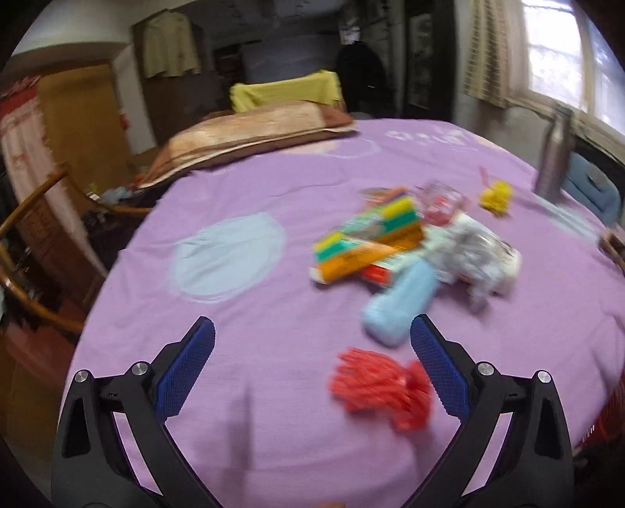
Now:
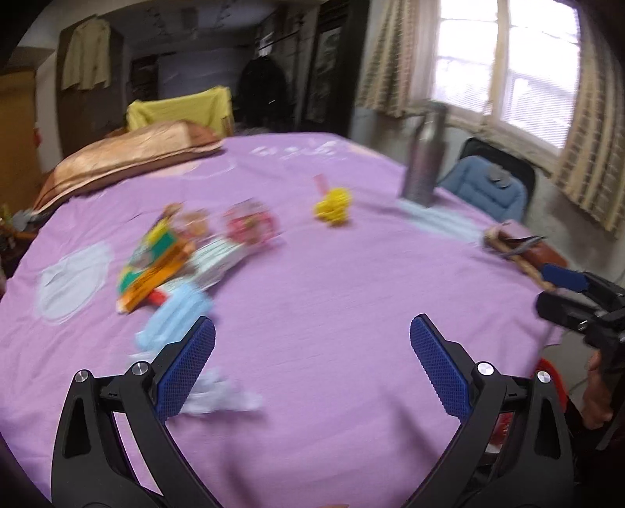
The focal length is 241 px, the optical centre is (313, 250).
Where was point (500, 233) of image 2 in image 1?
[613, 237]
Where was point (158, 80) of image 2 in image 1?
[244, 68]
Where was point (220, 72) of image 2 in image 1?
[309, 57]
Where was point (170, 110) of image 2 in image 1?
[278, 92]
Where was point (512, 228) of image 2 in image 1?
[620, 234]
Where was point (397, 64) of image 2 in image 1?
[495, 52]
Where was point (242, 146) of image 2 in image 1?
[371, 129]
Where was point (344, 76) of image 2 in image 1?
[444, 62]
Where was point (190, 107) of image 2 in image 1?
[300, 89]
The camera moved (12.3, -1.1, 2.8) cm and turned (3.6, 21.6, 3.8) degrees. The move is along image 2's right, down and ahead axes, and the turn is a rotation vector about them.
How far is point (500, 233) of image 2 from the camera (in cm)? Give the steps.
In image 1: (613, 237)
Lens distortion: too large to triangulate
Estimated depth ≈ 31.3 cm
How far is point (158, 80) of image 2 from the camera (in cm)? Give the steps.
In image 1: (244, 68)
Lens distortion: too large to triangulate
Estimated depth ≈ 314.3 cm
